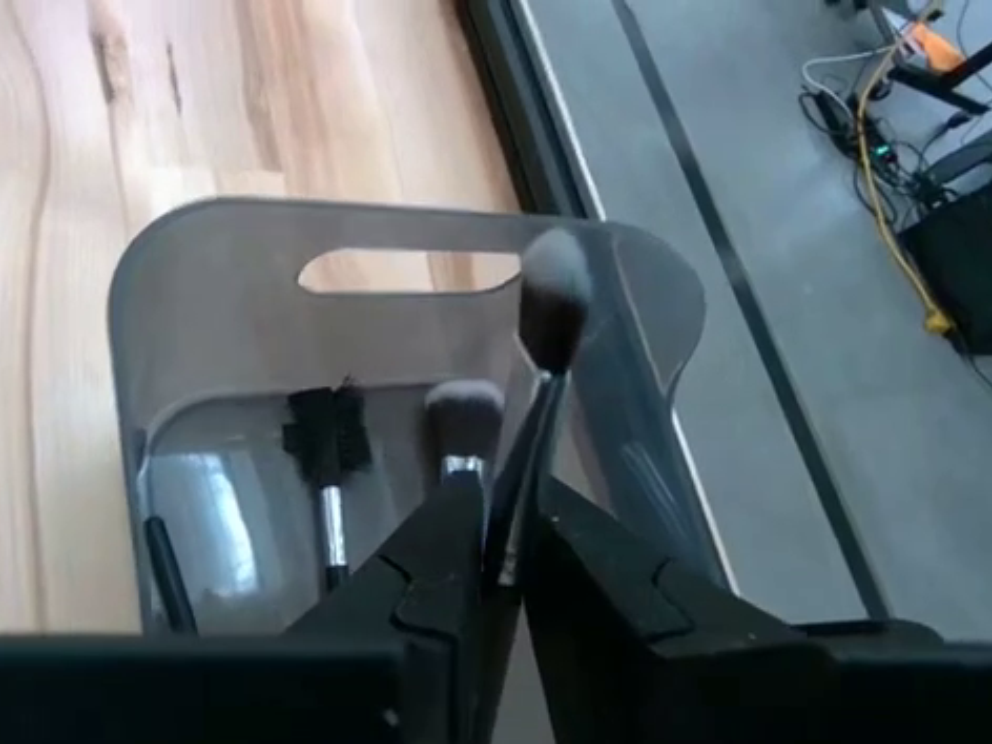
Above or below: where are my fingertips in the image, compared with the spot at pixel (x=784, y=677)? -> In the image, the fingertips are above the spot at pixel (x=784, y=677).
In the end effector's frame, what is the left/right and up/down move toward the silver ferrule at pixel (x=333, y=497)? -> Approximately 4.0 cm to the left and 4.2 cm down.
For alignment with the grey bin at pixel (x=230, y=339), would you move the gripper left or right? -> Hmm, left.
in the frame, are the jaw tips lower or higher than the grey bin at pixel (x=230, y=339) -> In the frame, the jaw tips appear lower than the grey bin at pixel (x=230, y=339).
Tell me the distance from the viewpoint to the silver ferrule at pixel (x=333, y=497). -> I'd estimate 19.1 cm.
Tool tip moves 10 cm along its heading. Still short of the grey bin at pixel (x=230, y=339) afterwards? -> no
